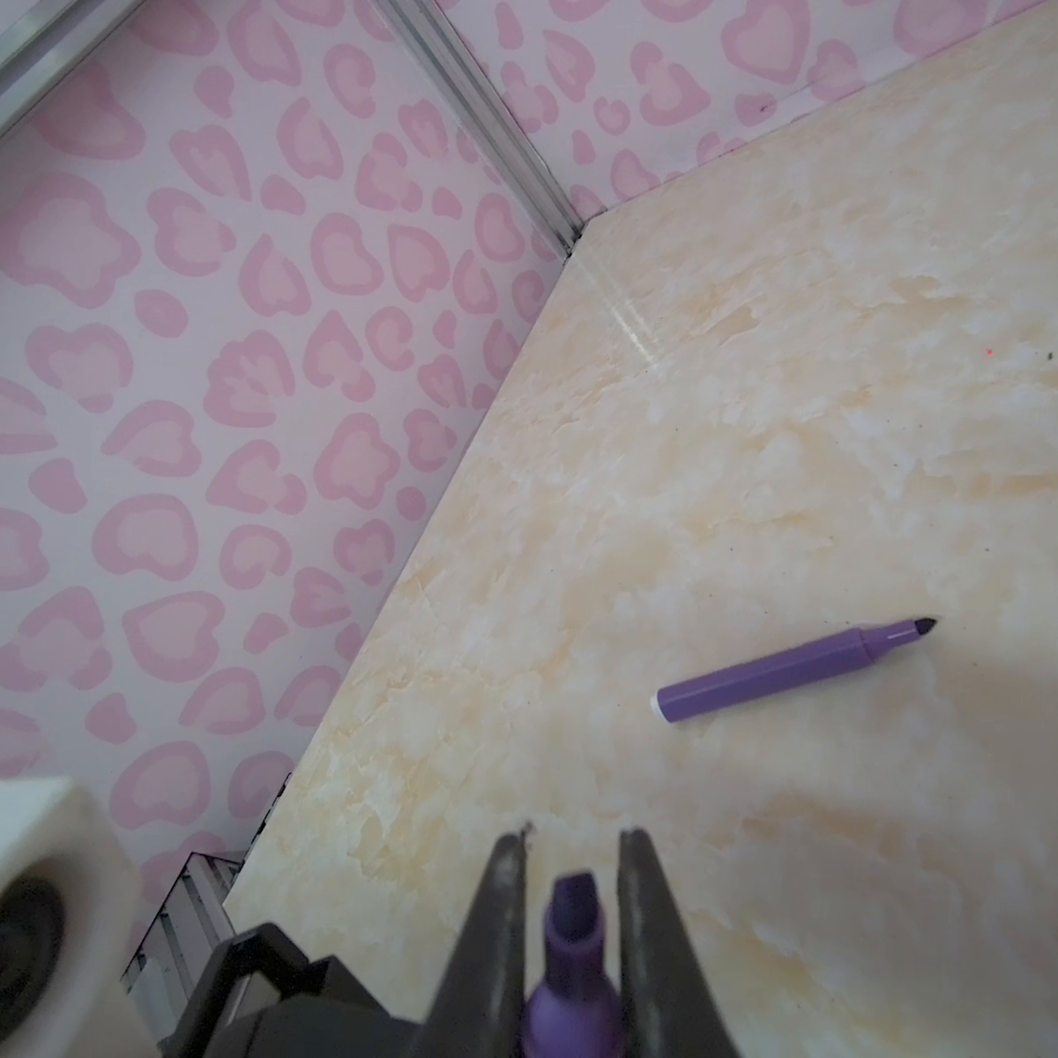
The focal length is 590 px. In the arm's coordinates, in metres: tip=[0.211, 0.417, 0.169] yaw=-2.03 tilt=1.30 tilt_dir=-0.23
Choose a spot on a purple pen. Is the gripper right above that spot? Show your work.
Purple pen: at (845, 651)
Going straight down, the gripper lands at: (882, 989)
Offset right in the image: about 0.025 m, after correcting for the viewing angle (in raw pixels, the point is left of the landing spot)
Offset up in the image: about 0.100 m
Image right, in the arm's axes = (cos(yaw), sin(yaw)) = (cos(-2.03), sin(-2.03)) = (-0.443, -0.896)
Image up, in the arm's axes = (-sin(yaw), cos(yaw)) = (0.896, -0.443)
Move = offset right * image right + offset up * image up = 0.025 * (-0.443, -0.896) + 0.100 * (0.896, -0.443) = (0.079, -0.067) m
Target = tip + move = (0.211, 0.417) + (0.079, -0.067) = (0.290, 0.350) m
Length of the move = sqrt(0.079^2 + (-0.067)^2) = 0.104 m
Lined up (within 0.02 m)? 0.104 >= 0.02, so no
